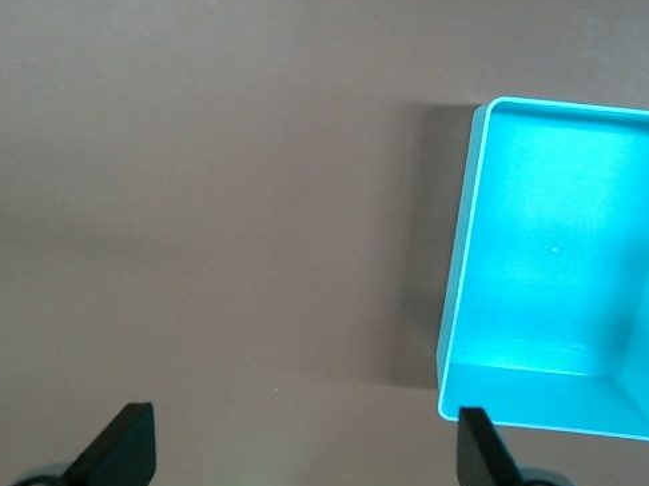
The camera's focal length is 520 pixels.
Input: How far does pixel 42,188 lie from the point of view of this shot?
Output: around 592 millimeters
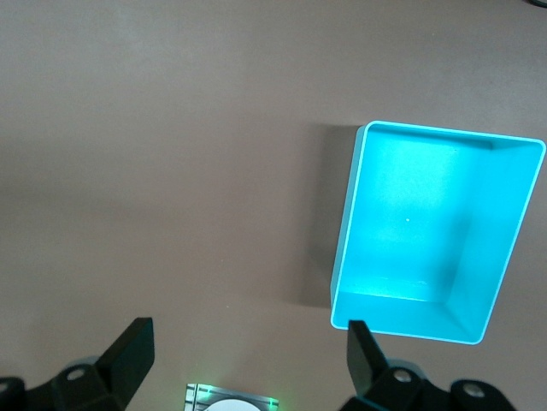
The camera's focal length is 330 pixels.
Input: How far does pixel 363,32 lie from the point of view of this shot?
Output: around 496 millimeters
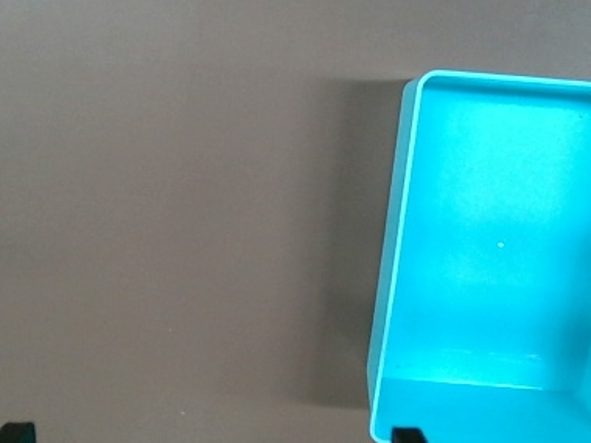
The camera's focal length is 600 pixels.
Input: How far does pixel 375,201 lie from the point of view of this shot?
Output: around 578 millimeters
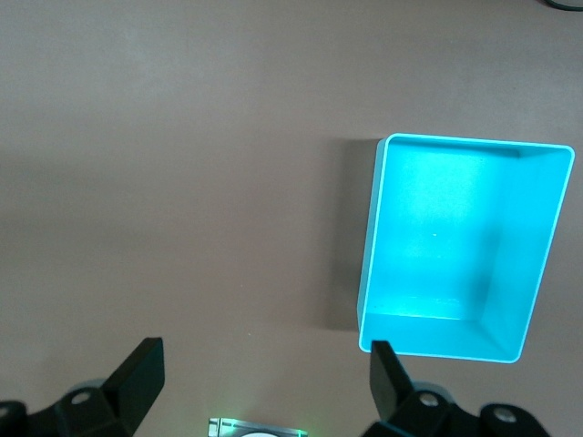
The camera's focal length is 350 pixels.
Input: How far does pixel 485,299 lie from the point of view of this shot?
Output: around 598 millimeters
